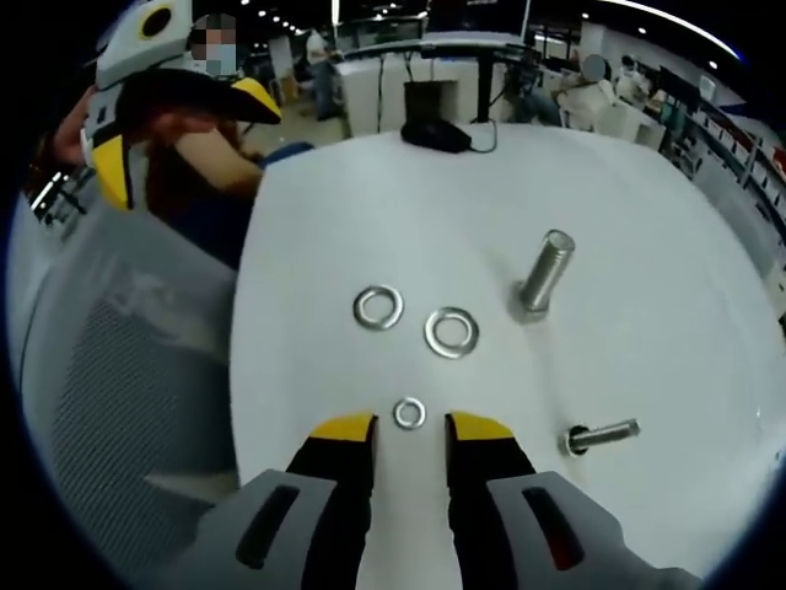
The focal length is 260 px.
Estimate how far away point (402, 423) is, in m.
0.139
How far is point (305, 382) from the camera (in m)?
0.156
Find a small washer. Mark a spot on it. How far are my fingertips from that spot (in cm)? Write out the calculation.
Where the fingertips would meet: at (410, 419), depth ≈ 12.5 cm
Small washer: at (386, 322), depth ≈ 17.6 cm
Ahead = object depth − fingertip depth = 17.6 − 12.5 = 5.1 cm
Right of the fingertips ≈ -1.5 cm
Down from the fingertips ≈ -4.7 cm
Distance = √(ahead² + right² + down²) = √(5.1² + (-1.5)² + (-4.7)²) = 7.1 cm
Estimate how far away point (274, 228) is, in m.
0.251
